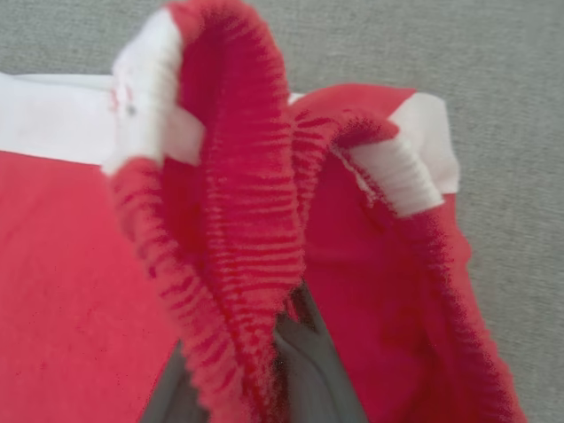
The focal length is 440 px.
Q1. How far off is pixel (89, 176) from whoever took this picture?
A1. 7.2 in

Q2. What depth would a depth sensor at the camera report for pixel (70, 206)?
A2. 7.1 in

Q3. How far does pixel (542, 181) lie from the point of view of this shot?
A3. 6.3 in

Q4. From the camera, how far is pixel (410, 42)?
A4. 7.0 in

